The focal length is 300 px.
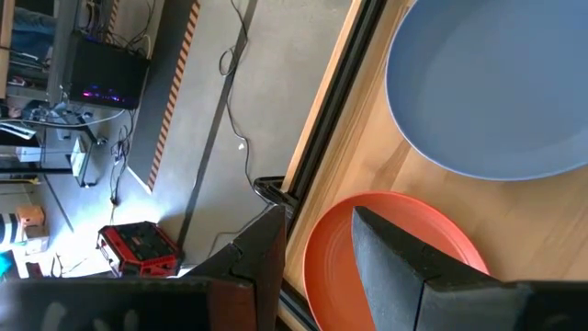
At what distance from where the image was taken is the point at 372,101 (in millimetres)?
345

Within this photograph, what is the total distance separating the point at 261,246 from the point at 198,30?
89.67 inches

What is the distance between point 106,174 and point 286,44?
8.104 feet

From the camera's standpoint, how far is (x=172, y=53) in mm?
2236

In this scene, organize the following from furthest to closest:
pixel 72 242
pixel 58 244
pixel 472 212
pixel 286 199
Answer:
pixel 58 244 > pixel 72 242 > pixel 286 199 > pixel 472 212

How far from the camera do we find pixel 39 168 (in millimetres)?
3331

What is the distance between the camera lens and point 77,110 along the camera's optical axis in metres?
3.188

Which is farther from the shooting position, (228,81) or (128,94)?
(128,94)

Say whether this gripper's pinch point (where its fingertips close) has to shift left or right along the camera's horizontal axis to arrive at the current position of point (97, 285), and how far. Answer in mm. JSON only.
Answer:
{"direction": "left", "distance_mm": 33}

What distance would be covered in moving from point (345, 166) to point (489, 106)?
160 millimetres

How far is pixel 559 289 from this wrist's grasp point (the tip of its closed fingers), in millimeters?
77

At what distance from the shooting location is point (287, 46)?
154.4 cm

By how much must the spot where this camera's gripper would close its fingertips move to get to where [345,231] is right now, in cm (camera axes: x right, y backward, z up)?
(4.9, -24.1, -5.5)

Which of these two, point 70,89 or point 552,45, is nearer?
point 552,45

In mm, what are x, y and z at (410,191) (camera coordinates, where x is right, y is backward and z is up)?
(122, -317, -25)

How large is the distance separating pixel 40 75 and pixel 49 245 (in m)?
3.101

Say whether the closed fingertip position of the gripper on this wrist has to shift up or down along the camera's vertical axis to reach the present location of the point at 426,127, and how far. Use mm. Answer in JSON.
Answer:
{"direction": "up", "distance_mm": 59}

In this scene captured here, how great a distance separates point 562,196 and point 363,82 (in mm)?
217

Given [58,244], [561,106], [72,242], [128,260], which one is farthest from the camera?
[58,244]

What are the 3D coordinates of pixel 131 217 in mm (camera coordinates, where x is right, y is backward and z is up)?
(-1461, -2633, -439)

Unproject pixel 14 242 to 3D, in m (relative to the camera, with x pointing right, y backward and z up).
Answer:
(-3.811, -3.987, -1.003)

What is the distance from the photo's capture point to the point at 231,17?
181.8 cm

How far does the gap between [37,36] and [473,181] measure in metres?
2.945

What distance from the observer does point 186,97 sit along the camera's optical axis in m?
2.115

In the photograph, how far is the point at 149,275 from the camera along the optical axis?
1.921 metres

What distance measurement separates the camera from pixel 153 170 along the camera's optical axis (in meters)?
2.397

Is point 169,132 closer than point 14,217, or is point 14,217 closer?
point 169,132
